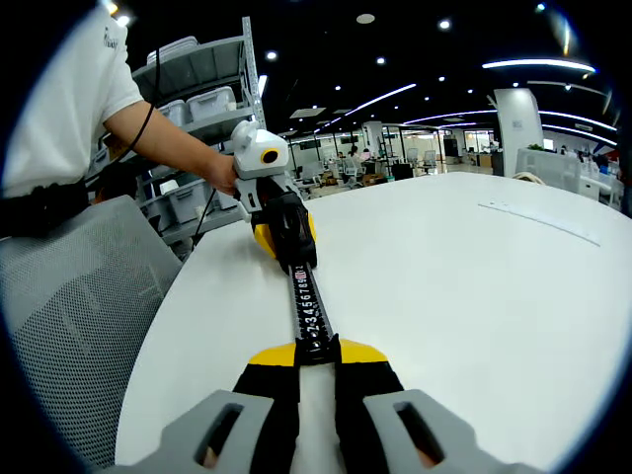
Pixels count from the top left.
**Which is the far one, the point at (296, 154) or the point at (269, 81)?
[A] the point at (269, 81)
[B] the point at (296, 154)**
[B] the point at (296, 154)

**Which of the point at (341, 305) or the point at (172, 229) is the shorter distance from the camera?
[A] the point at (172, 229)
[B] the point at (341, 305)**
[B] the point at (341, 305)

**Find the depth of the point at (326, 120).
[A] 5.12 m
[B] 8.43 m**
[A] 5.12 m

